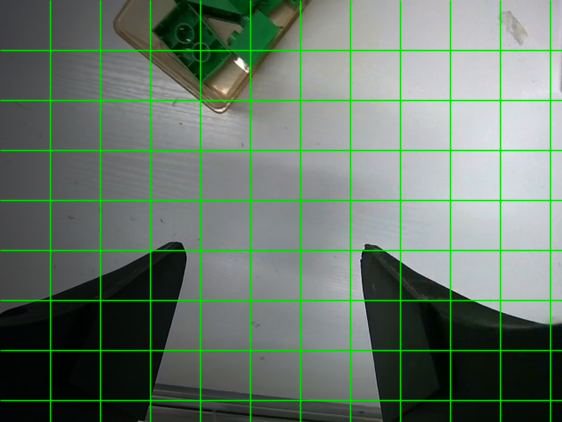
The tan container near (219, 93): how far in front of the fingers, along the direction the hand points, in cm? approx. 16.3cm
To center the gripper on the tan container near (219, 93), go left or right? left
